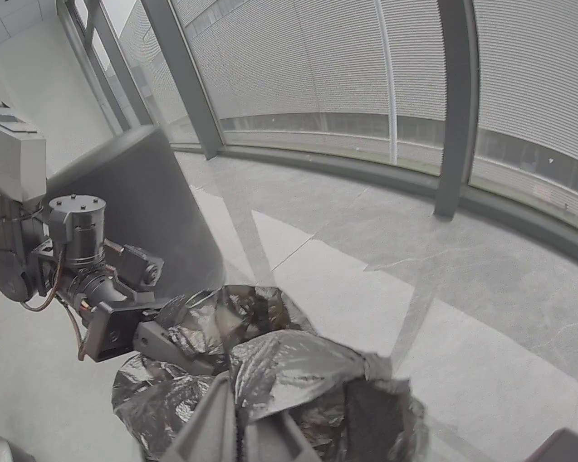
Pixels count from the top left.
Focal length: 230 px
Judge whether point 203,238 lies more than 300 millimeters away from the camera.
yes
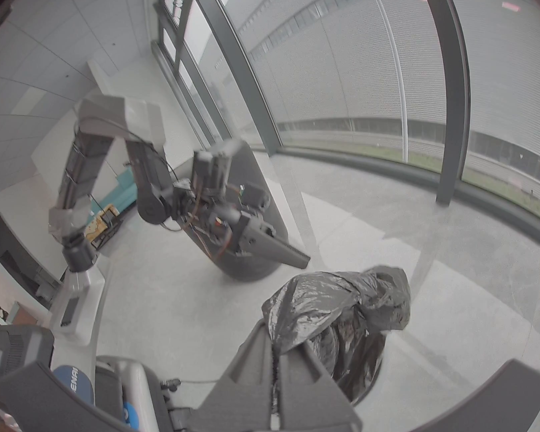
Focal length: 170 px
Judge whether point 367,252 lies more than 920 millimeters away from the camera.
no
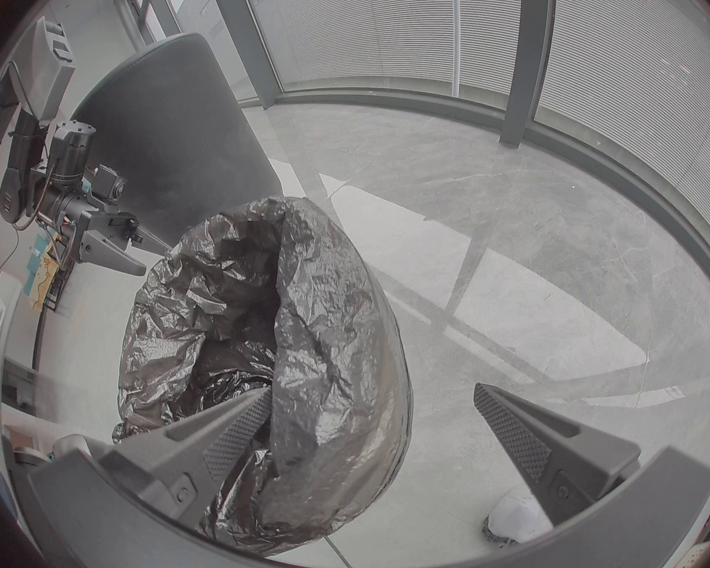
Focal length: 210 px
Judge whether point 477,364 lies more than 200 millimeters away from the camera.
yes
